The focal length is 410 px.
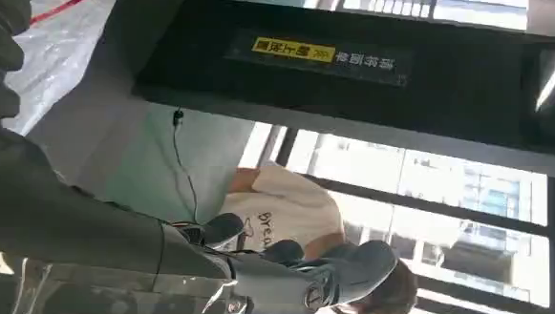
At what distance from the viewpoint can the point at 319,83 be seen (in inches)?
17.50

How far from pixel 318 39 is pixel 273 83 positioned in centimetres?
7.7

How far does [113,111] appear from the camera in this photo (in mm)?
477

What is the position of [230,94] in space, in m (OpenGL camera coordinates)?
(-0.051, 0.069, -0.460)

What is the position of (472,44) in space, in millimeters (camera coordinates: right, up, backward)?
(210, 122, -429)

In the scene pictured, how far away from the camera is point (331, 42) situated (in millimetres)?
465

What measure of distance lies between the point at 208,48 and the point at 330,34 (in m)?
0.147

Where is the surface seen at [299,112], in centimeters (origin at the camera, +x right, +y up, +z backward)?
(2.4, 4.8, -43.5)

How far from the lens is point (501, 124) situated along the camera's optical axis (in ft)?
1.261

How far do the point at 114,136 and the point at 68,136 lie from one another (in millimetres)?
71

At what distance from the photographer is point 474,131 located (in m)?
0.388

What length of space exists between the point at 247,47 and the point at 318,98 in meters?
0.115

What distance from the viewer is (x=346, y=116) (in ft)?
1.380

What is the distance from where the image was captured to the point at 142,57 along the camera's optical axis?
499mm

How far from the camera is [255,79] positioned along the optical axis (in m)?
0.462

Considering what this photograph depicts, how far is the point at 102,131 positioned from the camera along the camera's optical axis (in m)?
0.468

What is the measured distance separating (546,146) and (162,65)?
0.419 metres

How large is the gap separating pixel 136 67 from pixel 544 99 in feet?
1.454
